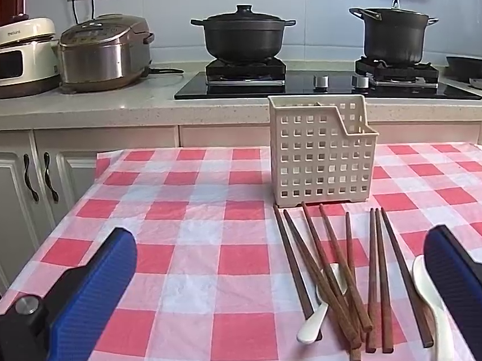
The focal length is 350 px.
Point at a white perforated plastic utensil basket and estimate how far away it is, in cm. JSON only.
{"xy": [321, 140], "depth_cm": 46.9}
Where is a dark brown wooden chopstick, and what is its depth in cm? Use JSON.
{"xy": [416, 300], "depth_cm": 29.9}
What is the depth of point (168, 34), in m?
1.217
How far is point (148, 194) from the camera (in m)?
0.521
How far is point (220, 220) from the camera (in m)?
0.458
